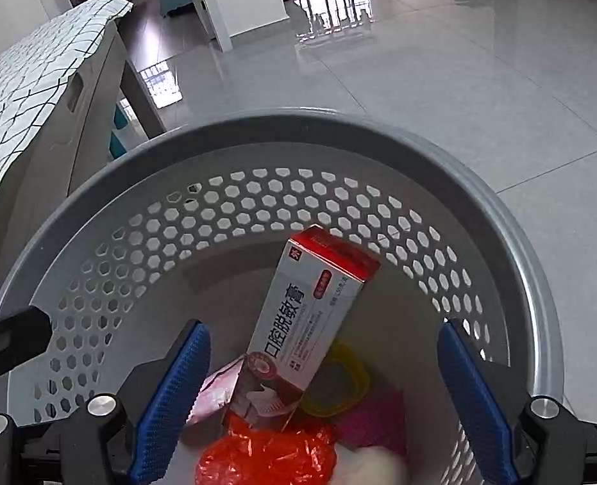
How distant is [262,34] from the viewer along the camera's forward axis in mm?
2116

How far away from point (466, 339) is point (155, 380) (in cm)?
8.1

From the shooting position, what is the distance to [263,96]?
1629 mm

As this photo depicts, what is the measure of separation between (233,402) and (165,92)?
1.982 metres

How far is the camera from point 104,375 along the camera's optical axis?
0.232 m

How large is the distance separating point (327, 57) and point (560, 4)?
1721 millimetres

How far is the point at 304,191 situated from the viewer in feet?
0.781

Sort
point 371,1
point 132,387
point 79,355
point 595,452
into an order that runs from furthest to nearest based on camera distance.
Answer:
point 371,1 > point 79,355 > point 132,387 > point 595,452

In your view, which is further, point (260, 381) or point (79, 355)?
point (260, 381)

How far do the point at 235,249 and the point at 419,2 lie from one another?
2453 mm

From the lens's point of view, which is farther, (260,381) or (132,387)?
(260,381)

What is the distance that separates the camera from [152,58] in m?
2.343

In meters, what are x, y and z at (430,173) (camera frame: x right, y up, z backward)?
(0.058, 0.030, -0.165)

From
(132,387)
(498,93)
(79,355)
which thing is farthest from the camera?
(498,93)

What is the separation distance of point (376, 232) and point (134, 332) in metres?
0.180

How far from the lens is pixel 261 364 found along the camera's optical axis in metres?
0.274

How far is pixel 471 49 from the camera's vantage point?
5.171 ft

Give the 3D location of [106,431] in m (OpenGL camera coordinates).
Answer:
(-0.039, -0.038, -0.066)

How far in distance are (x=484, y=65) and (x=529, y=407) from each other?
178.7 cm

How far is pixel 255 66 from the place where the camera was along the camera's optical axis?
184.4cm

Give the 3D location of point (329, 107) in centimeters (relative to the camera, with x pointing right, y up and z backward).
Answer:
(11.8, 52.3, -146.3)

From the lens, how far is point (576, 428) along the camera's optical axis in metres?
0.060
